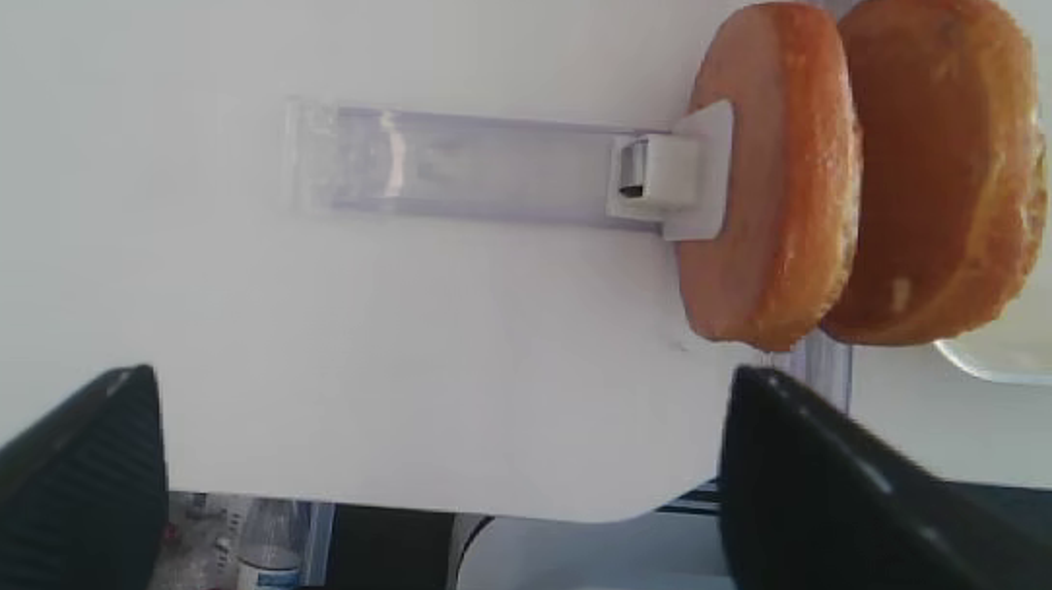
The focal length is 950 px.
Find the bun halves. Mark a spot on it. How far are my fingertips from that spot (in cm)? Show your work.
Where the fingertips would meet: pixel (442, 404), depth: about 12.1 cm
Bun halves: pixel (773, 198), depth: about 22.4 cm
Forward = object depth - fingertip depth = 22.4 - 12.1 = 10.3 cm
Right of the fingertips: about 7.9 cm
Down from the fingertips: about -2.5 cm
Total distance = sqrt(forward^2 + right^2 + down^2) = sqrt(10.3^2 + 7.9^2 + (-2.5)^2) = 13.2 cm
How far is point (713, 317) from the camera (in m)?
0.257
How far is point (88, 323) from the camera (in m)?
0.311
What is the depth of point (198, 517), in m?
0.324
